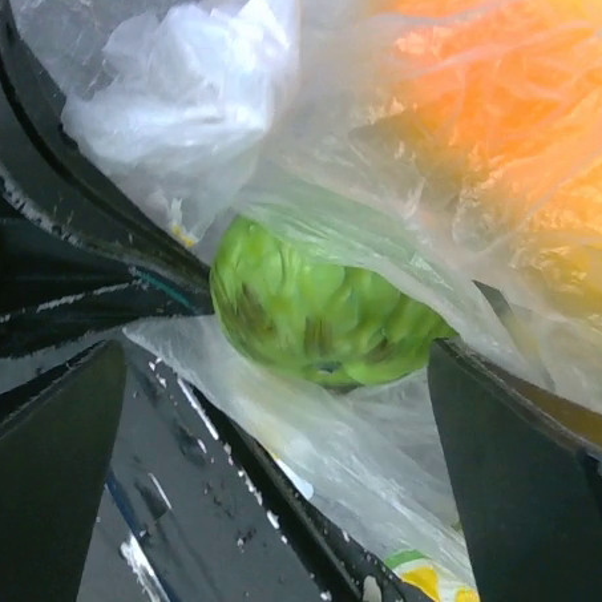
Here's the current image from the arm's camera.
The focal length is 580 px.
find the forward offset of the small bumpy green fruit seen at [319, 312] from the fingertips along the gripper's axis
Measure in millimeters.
around 11 mm
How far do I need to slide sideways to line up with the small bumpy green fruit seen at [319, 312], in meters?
right: 0.011 m
